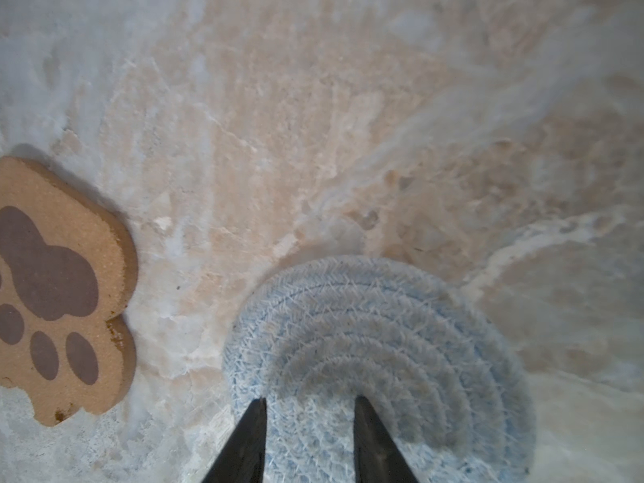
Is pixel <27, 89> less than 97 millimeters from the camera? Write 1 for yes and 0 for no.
0
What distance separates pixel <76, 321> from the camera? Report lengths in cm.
12.5 centimeters or so.
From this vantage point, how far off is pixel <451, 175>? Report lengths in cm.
9.0 centimeters from the camera.
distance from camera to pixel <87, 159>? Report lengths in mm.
124 millimeters, roughly.
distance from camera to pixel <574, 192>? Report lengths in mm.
That's 85 millimeters.
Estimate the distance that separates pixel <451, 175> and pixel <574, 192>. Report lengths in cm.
Approximately 3.4 centimeters.
